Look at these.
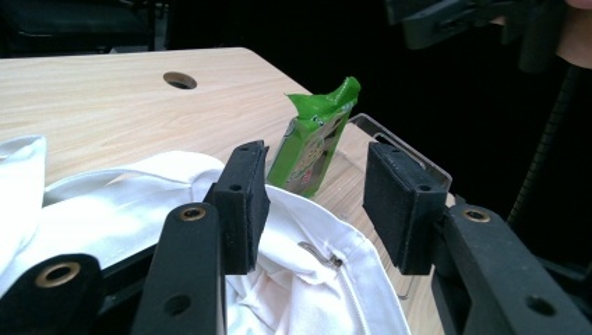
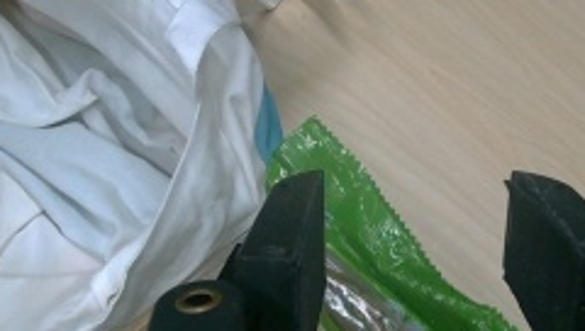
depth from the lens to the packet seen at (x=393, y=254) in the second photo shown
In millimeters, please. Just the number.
174
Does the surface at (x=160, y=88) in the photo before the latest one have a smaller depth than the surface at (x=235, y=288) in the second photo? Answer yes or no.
No.
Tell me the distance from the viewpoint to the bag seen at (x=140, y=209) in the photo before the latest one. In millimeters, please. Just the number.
175
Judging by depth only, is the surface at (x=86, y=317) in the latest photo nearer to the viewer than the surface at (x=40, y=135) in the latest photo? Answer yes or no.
Yes.
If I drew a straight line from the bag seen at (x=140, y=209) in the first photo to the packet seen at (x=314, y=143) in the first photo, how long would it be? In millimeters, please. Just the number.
142
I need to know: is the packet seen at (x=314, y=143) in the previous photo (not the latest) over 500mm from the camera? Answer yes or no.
No.
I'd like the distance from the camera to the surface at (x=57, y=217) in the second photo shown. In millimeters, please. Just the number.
324
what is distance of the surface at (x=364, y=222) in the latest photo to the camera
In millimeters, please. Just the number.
179
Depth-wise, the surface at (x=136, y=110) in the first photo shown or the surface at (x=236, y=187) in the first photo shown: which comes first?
surface at (x=236, y=187) in the first photo shown
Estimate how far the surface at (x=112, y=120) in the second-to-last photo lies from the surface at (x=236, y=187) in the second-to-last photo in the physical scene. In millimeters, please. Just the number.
322
